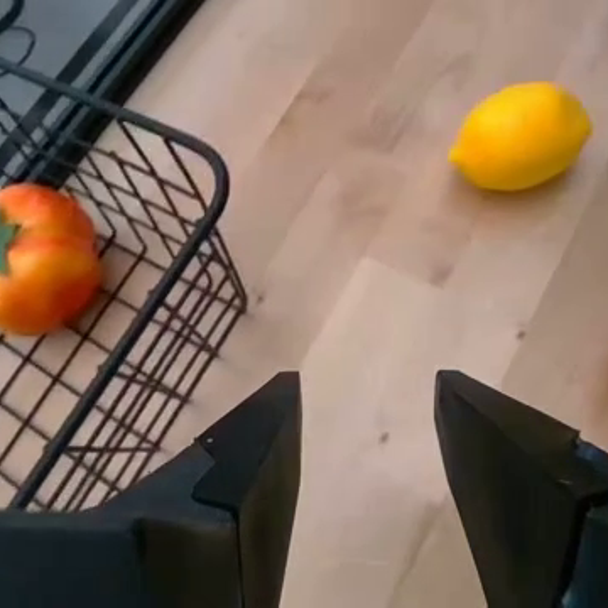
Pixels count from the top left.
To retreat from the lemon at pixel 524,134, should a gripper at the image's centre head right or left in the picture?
left

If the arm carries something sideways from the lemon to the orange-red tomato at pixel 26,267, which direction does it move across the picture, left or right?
left

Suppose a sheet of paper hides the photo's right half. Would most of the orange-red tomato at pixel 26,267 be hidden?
no

